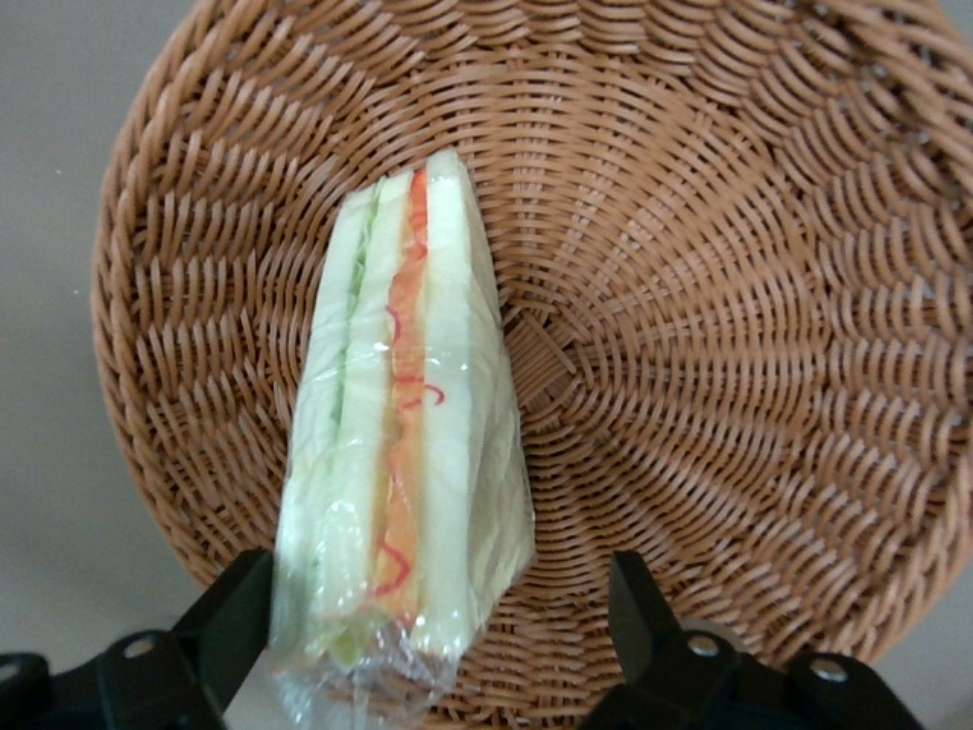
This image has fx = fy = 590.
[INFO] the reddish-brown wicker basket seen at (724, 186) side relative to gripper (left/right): right
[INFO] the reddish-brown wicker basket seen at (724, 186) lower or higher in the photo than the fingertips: higher
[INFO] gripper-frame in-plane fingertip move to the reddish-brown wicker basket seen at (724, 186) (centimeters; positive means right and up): (9.2, 10.8)
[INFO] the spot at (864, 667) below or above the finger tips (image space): below
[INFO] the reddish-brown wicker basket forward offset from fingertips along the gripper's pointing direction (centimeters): 5.4
